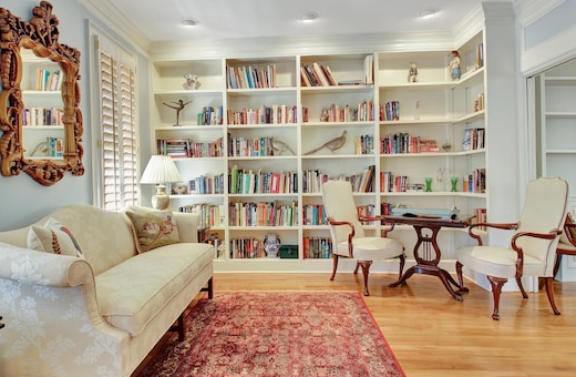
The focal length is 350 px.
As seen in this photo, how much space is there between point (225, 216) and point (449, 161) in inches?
110

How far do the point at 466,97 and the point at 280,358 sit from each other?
3.73m

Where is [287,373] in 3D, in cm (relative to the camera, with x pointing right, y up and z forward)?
(-1, -106, 203)

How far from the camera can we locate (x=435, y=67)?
4.46 meters

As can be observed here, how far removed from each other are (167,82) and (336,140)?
2282mm

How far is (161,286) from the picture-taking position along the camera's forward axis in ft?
6.44

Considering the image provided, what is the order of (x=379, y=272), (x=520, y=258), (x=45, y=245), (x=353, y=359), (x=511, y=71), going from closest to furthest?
(x=45, y=245) → (x=353, y=359) → (x=520, y=258) → (x=511, y=71) → (x=379, y=272)

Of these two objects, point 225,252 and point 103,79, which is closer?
point 103,79

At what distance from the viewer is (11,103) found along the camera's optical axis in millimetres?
2008

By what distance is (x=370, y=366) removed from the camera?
2114 mm

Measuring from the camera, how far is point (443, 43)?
13.7ft

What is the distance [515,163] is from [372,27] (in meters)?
2.04

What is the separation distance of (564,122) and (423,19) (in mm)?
1891

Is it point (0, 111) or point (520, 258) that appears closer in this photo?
point (0, 111)

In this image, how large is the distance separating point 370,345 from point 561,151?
3029 millimetres

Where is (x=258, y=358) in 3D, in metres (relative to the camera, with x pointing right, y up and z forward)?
(-0.19, -1.05, 2.19)

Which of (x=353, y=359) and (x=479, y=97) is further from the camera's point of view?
(x=479, y=97)

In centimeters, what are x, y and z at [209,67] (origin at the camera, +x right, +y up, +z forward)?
(-100, 154, 446)

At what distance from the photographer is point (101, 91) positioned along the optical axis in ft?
10.0

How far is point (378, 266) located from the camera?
4.28 meters

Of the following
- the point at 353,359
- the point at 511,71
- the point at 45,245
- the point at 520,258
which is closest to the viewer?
the point at 45,245

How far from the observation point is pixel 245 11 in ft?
11.3

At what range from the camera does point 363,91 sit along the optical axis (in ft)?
14.6
